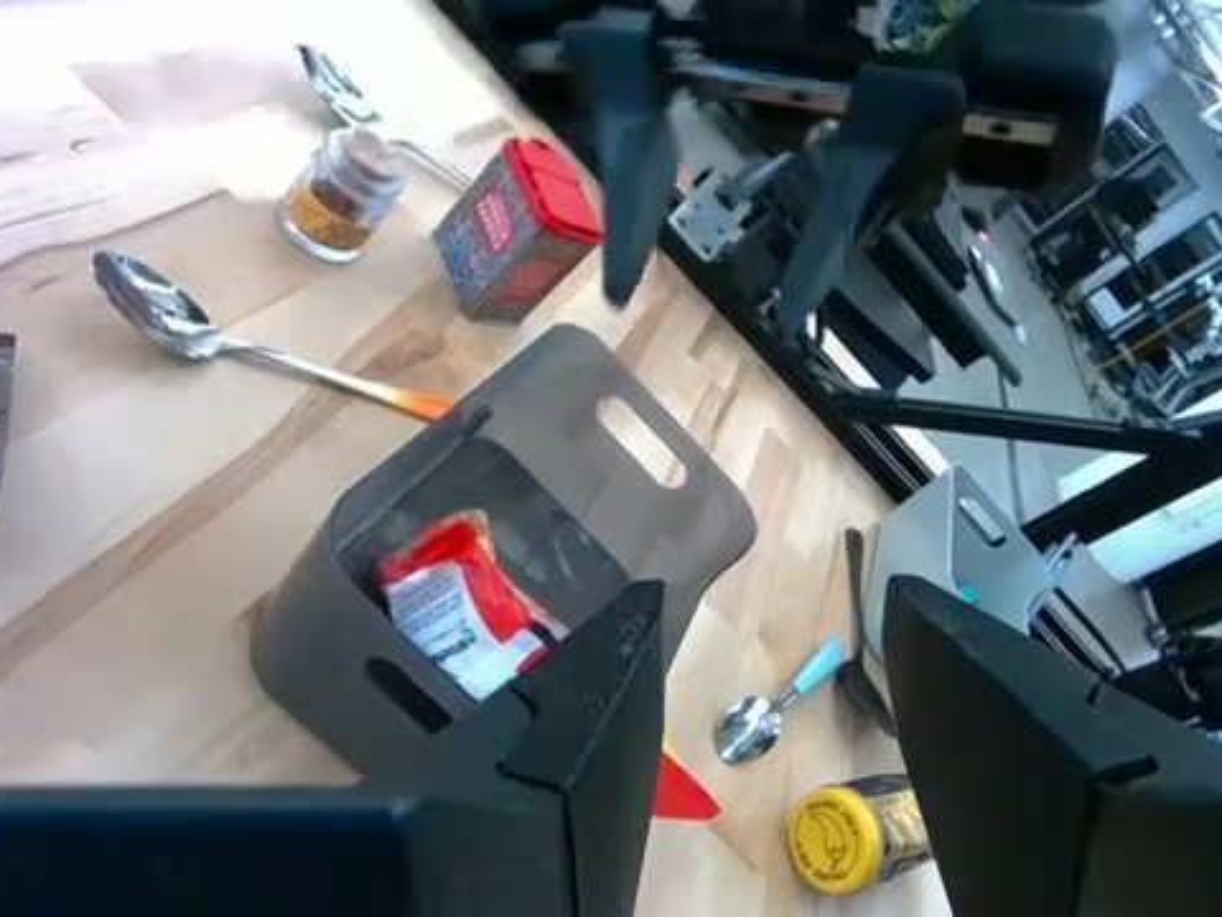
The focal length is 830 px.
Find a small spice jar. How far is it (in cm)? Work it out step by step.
Pixel: (350, 187)
Edges: (306, 251), (380, 138)
Size in pixels = √((380 − 306)² + (251 − 138)²) = 135 px
Real size ≈ 6.5 cm
Distance from the camera = focal length × real size ÷ size in pixels = 830 × 6.5 ÷ 135 = 40.0 cm
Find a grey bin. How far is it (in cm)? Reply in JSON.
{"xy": [520, 459], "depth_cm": 42.9}
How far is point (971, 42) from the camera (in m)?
0.221
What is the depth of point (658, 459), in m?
0.415
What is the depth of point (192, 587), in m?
0.280
